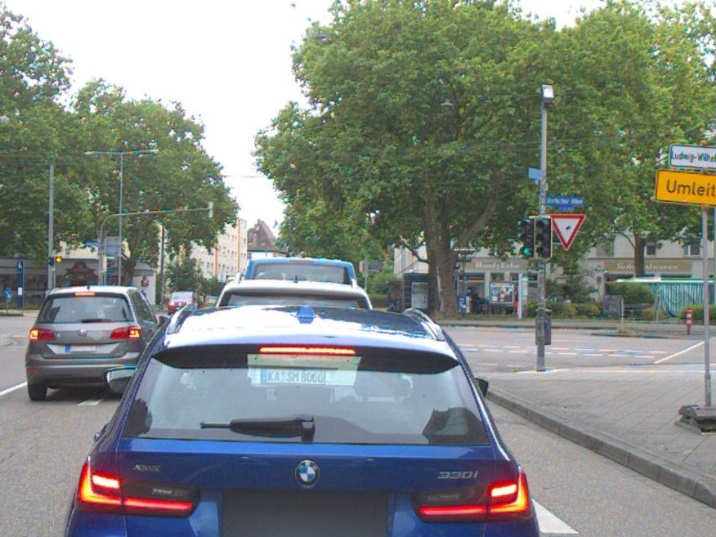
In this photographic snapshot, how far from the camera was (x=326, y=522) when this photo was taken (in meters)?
4.37

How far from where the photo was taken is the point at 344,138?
69348 mm

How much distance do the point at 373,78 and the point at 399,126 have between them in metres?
10.6

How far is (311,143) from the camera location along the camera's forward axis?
241ft

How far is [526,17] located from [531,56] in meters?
9.18

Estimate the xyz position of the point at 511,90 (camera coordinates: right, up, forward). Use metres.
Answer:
(7.77, 8.62, 67.40)

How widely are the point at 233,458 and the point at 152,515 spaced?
1.05 ft

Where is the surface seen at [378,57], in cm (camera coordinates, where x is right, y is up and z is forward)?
(107, 1094, 7216)

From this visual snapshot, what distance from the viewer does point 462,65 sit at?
6789 cm

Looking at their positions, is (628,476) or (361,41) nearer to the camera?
(628,476)

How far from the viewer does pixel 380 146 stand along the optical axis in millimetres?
70069

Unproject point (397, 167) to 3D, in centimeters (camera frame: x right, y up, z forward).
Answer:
(205, 499, 6903)

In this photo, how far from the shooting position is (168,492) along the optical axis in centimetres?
436

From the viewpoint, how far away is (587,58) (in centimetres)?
7094

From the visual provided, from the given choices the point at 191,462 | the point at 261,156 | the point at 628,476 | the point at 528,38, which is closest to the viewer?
the point at 191,462

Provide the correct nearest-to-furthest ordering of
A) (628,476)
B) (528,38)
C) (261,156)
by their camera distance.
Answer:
(628,476) < (528,38) < (261,156)

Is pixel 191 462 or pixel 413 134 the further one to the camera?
pixel 413 134

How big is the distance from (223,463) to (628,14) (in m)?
73.9

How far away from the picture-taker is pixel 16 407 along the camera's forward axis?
1775cm

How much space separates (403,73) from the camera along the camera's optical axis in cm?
6890

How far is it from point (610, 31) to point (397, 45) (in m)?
14.3

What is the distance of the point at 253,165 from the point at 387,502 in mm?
72671

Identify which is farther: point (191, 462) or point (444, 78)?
point (444, 78)
